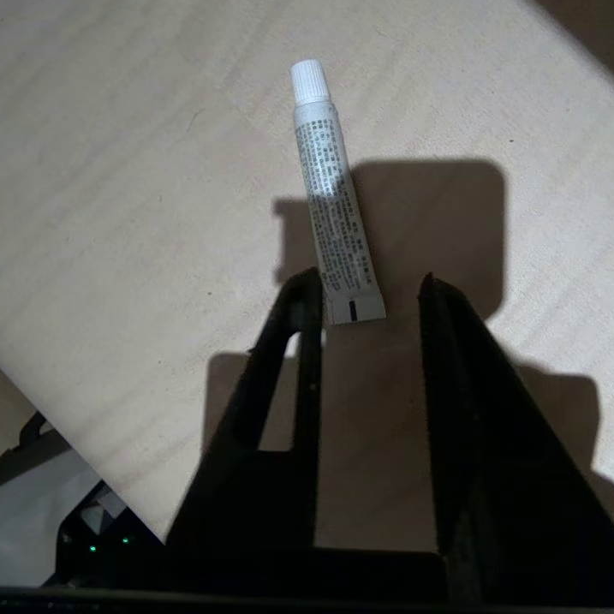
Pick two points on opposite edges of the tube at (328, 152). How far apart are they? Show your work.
Real span ~ 7.6 cm
Opposite edges: (314, 60), (356, 322)
Span in the image = sqrt((356 - 314)**2 + (322 - 60)**2) = 265 px
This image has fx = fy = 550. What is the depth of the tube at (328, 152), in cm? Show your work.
Depth = focal length * real span / span in the image = 550 * 7.6 / 265 = 15.8 cm
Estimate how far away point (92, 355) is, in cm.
17.7
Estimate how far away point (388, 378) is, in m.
0.164
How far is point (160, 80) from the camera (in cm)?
16.5
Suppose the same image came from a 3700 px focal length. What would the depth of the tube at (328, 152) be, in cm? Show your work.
Depth = focal length * real span / span in the image = 3700 * 7.6 / 265 = 106.1 cm
